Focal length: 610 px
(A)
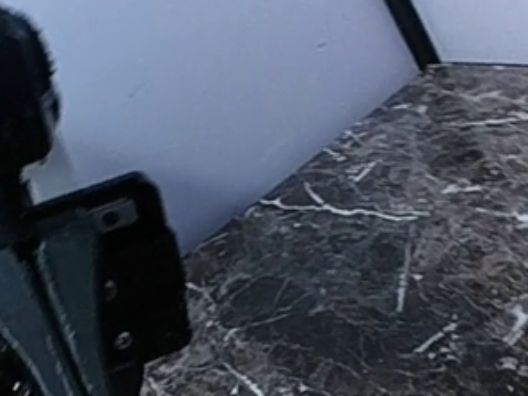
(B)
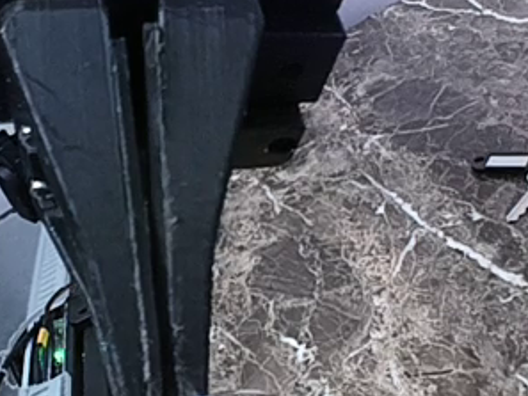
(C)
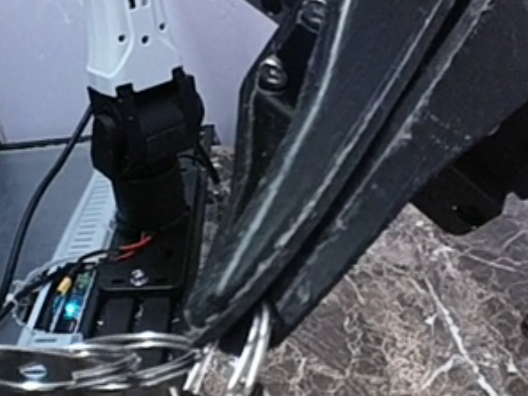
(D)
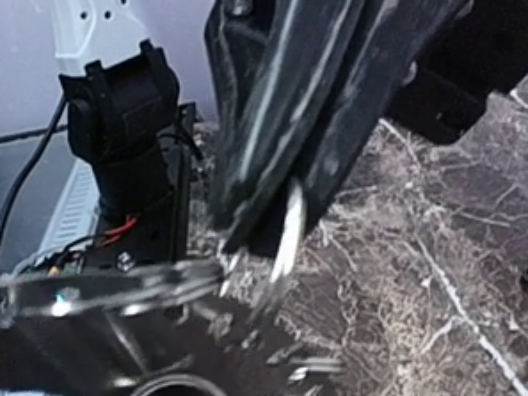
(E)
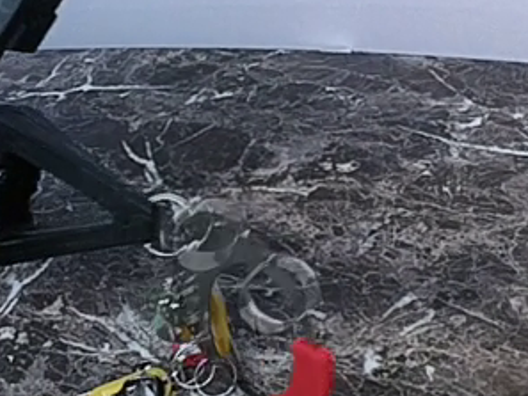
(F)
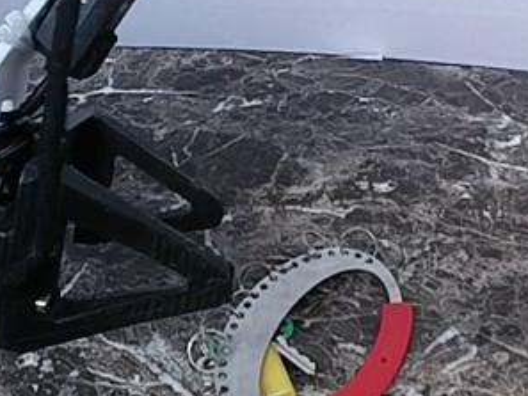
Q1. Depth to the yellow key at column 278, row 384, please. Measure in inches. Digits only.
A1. 11.9

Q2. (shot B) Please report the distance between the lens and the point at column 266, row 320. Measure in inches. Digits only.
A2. 15.1

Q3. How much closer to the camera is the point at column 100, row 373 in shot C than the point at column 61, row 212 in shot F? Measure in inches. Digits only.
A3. 4.0

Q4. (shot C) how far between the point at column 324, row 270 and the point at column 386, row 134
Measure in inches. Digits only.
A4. 0.9

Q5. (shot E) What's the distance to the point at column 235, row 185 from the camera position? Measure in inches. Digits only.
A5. 17.0

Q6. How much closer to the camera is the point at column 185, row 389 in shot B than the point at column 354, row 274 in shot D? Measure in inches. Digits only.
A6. 13.3

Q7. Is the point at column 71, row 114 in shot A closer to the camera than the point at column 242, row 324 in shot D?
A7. No.

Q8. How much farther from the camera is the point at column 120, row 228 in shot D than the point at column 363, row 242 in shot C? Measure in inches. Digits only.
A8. 16.2

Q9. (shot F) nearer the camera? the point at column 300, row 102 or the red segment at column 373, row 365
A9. red segment at column 373, row 365

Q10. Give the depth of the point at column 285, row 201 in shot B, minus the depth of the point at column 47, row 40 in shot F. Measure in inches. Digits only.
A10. 10.5

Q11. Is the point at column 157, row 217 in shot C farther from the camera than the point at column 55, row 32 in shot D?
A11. Yes.

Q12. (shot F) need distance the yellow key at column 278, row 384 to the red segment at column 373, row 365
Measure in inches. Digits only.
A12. 2.0

